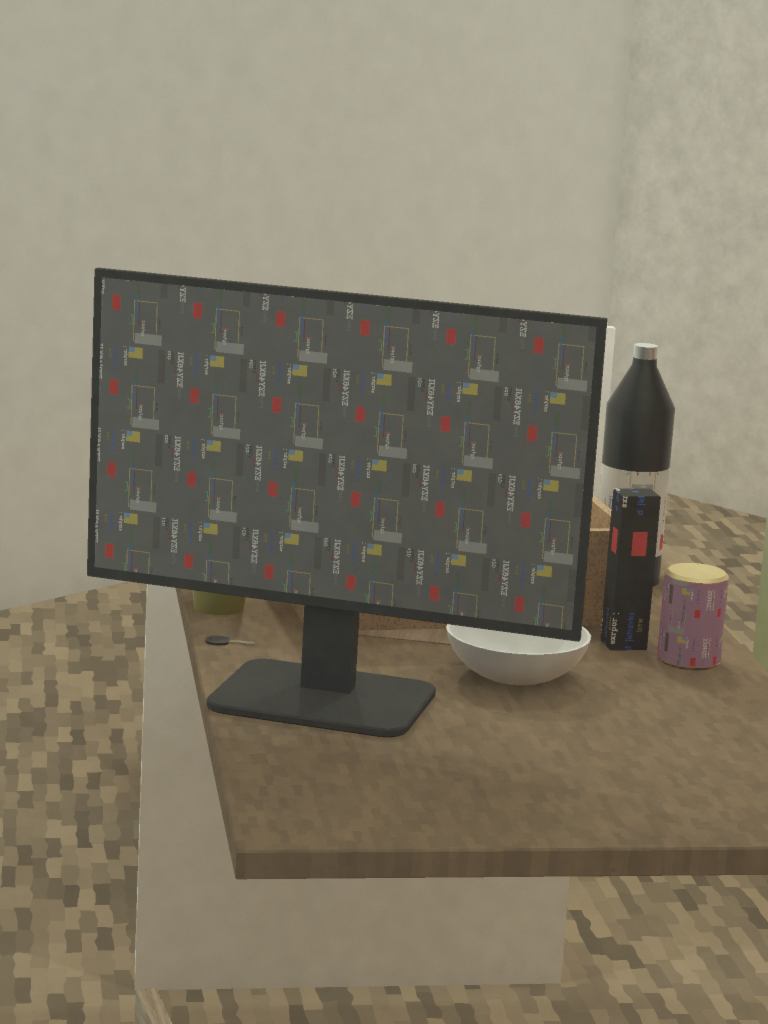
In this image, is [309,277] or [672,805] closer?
[672,805]

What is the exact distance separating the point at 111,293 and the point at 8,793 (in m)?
2.083

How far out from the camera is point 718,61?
6.546 meters

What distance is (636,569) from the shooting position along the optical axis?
104.15 inches

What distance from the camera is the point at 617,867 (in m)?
2.093

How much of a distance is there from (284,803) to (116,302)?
0.583 m

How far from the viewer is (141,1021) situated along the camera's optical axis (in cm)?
146.1

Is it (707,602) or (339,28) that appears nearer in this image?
(707,602)

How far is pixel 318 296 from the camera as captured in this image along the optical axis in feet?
7.641

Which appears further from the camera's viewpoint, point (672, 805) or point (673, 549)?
point (673, 549)

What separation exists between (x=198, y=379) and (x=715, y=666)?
0.704 m

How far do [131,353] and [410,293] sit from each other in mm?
3881

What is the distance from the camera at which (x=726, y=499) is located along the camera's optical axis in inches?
265.96

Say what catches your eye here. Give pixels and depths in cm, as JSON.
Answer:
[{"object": "monitor", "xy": [343, 470], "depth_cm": 236.5}, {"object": "bowl", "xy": [516, 664], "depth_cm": 247.4}]

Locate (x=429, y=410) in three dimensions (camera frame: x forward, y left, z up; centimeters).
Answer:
(232.6, -4.7, 10.4)

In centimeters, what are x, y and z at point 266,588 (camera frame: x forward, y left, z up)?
(241.9, 12.6, -8.2)

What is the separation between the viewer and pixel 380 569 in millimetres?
2380

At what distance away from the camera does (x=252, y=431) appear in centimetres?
238.2
